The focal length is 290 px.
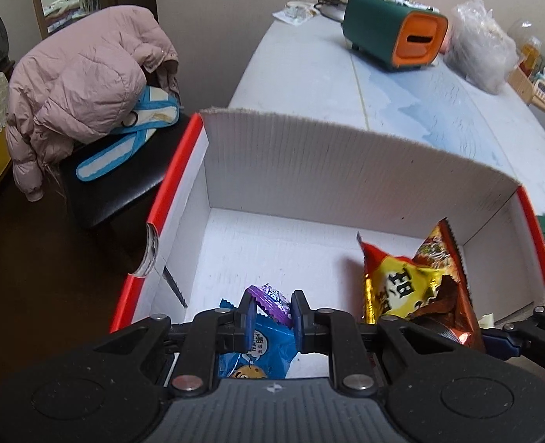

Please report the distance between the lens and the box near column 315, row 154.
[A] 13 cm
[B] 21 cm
[B]
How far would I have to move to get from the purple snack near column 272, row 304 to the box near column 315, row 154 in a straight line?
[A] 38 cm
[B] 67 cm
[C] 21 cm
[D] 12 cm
[D]
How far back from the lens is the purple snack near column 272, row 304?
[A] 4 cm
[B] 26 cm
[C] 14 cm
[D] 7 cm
[C]
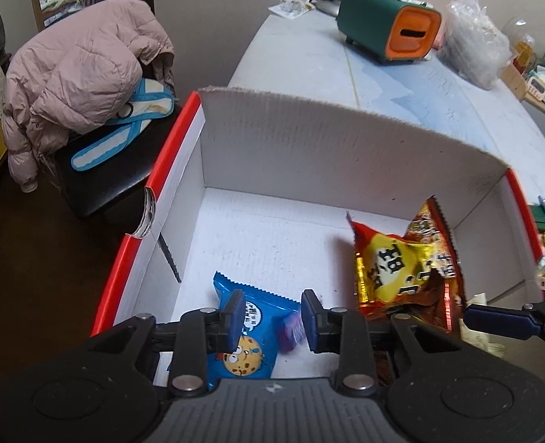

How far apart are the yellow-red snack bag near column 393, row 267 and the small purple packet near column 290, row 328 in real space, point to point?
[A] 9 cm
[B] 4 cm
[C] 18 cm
[A]
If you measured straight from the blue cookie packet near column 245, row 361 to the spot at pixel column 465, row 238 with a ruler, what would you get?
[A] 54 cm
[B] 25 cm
[B]
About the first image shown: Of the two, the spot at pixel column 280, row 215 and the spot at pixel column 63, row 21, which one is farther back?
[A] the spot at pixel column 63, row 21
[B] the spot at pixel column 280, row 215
[A]
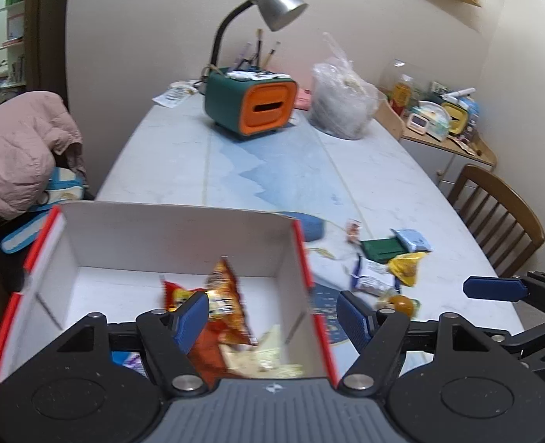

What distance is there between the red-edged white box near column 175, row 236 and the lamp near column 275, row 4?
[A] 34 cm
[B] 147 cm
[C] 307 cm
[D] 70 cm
[D]
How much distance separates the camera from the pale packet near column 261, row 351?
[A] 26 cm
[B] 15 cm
[A]
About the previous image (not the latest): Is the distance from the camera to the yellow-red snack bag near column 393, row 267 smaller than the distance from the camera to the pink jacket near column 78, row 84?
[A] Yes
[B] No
[A]
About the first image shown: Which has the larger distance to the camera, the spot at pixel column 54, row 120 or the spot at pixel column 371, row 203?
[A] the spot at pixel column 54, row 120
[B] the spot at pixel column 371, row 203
[A]
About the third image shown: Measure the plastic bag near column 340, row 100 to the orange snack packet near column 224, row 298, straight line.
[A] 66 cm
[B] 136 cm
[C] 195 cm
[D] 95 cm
[A]
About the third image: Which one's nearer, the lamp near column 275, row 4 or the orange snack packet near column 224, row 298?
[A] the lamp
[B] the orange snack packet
[B]
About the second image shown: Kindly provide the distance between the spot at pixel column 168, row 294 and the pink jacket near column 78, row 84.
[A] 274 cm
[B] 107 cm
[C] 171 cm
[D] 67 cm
[D]
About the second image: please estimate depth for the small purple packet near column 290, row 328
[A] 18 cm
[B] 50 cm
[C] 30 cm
[A]
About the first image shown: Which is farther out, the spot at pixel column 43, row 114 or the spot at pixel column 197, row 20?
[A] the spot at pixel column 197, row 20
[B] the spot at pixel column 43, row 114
[A]
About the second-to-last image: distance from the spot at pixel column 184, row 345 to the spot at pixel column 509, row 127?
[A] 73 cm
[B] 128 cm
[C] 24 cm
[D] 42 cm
[A]
